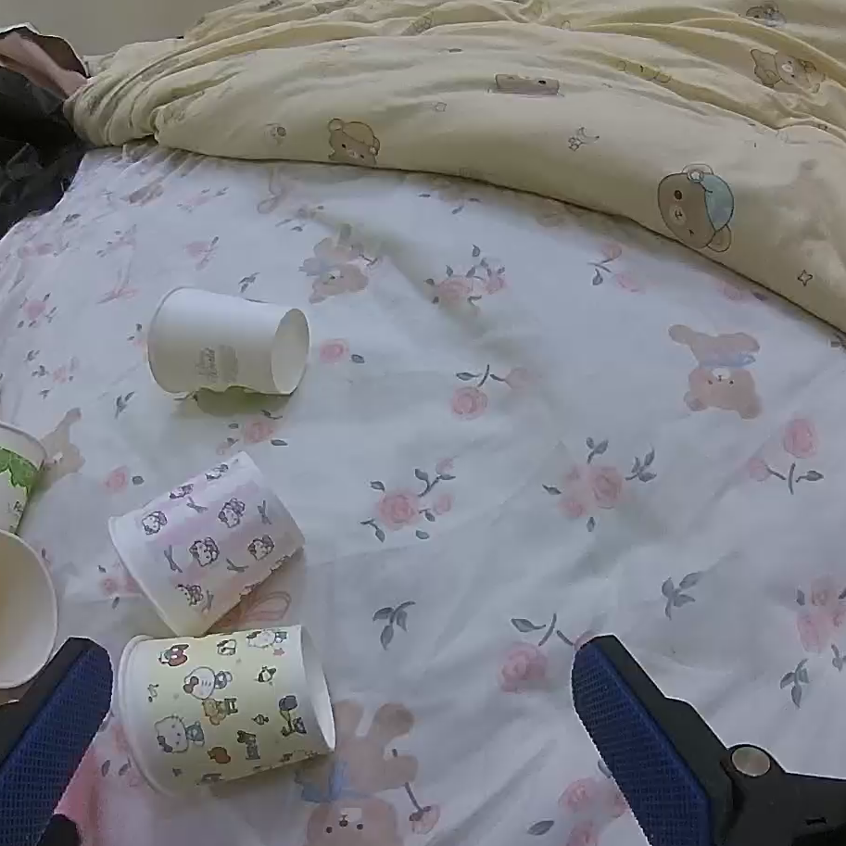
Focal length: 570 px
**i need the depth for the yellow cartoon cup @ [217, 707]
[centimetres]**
Its depth is about 18.9 centimetres.

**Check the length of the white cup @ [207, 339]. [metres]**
Maybe 0.098 metres.

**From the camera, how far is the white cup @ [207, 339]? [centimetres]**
31.5 centimetres, roughly.

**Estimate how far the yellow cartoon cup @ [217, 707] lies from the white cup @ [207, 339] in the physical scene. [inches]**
Somewhere around 8.2 inches.

